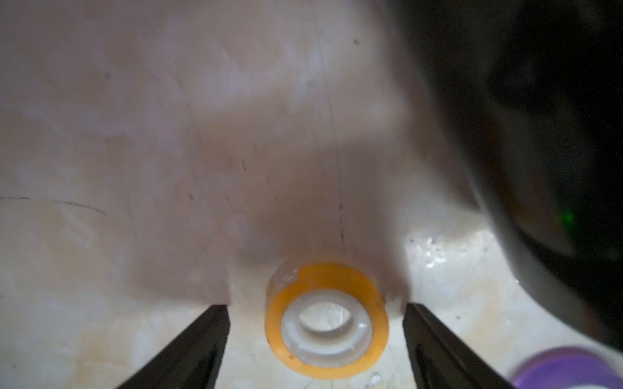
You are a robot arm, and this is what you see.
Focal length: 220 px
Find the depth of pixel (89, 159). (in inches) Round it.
3 inches
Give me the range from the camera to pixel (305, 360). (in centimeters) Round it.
10 centimeters
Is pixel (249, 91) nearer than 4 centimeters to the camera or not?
No
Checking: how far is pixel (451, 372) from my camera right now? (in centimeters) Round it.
6 centimeters
